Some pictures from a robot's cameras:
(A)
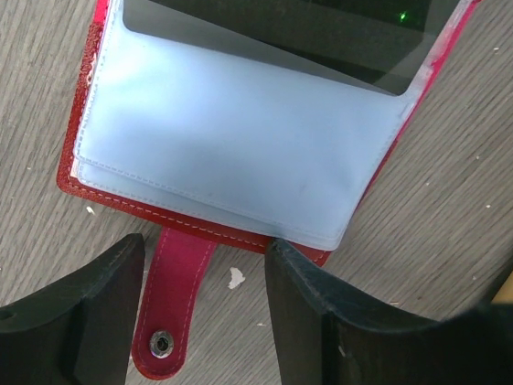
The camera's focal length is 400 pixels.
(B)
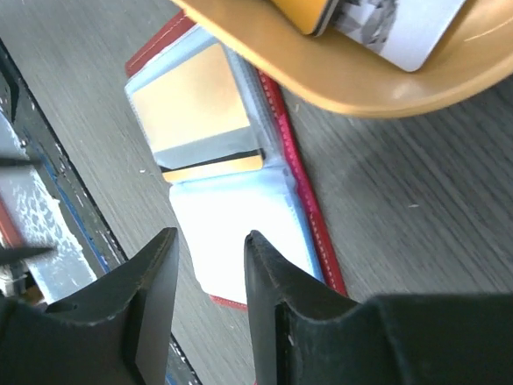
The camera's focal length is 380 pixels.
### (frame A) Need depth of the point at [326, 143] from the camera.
12.7 cm

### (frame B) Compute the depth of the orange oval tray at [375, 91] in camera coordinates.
9.3 cm

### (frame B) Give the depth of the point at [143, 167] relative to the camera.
25.6 cm

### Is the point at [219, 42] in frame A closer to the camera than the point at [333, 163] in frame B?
Yes

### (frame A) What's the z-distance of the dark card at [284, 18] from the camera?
10.9 cm

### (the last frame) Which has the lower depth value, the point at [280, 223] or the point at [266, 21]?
The point at [266, 21]

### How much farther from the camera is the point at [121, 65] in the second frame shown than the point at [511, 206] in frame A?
7.2 cm

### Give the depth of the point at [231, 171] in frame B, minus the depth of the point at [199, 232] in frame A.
4.1 cm

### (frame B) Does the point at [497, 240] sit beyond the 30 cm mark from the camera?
No

